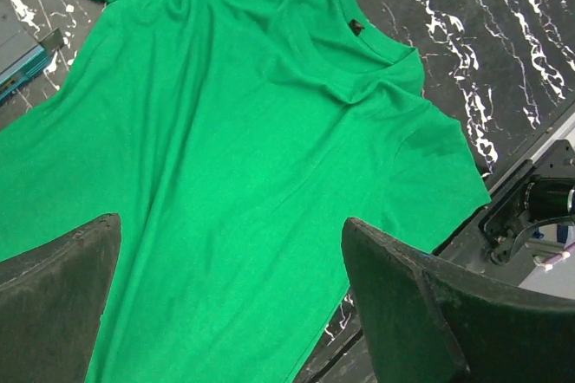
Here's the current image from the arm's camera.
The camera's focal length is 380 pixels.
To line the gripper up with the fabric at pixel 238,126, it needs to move 5 millimetres right.
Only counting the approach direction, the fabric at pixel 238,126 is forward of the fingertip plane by 207 millimetres.
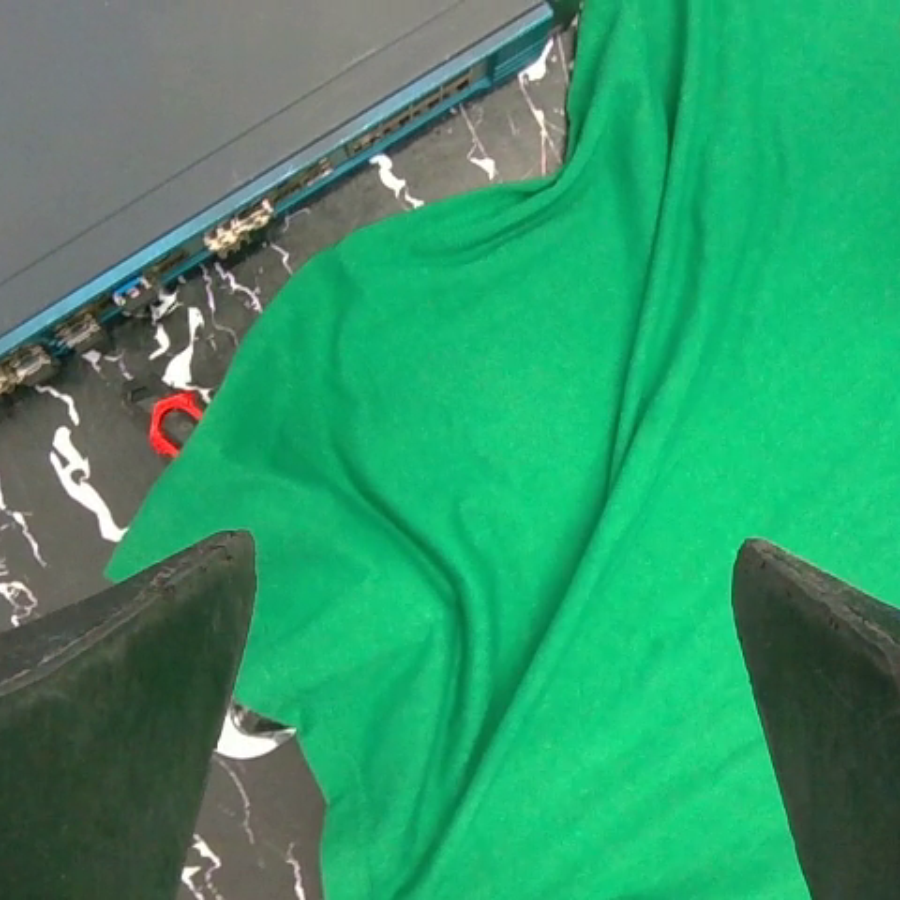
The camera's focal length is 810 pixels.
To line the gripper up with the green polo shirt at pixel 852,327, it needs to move 156 millimetres right.
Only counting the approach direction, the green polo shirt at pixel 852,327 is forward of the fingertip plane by 190 millimetres.
